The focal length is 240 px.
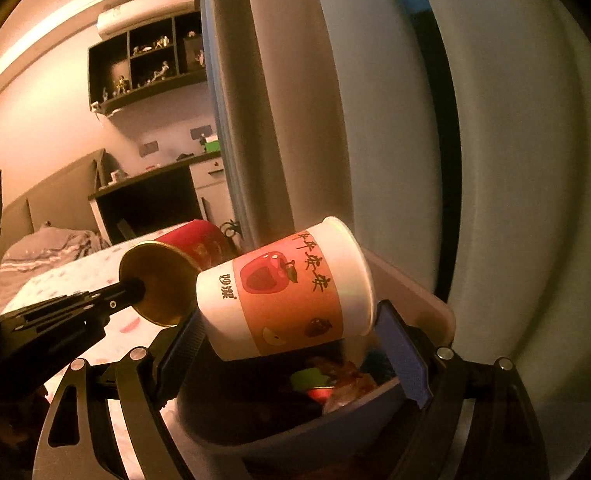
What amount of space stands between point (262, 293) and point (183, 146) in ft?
6.382

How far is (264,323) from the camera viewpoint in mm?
98

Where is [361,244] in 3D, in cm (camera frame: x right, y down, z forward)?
(8.5, 0.6, 30.3)

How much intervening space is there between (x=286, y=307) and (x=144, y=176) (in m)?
1.451

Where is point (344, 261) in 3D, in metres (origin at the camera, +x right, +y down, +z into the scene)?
(0.021, 0.009, 0.100)

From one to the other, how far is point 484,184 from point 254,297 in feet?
0.473

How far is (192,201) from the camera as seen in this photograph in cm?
137.3

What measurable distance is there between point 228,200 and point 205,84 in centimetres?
106.0

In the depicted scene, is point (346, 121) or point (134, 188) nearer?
point (346, 121)

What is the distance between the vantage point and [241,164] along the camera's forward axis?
40.6 centimetres

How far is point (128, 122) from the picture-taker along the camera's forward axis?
1388 mm

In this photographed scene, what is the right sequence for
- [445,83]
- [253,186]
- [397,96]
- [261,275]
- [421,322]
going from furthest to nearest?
1. [253,186]
2. [421,322]
3. [397,96]
4. [445,83]
5. [261,275]

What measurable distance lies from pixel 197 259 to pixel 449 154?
8.16 inches

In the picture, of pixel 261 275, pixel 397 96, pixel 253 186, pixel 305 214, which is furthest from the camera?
pixel 253 186

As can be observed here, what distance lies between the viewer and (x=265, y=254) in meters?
0.110

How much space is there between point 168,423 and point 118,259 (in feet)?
1.522

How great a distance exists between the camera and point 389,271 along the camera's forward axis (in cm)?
23.2

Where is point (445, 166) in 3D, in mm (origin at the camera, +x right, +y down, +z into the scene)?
(122, -60, 162)

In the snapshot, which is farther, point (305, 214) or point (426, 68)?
point (305, 214)

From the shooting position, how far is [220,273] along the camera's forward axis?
108 millimetres

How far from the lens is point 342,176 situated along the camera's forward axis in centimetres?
30.2

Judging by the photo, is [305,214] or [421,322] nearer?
[421,322]

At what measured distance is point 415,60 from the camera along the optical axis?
0.429 ft
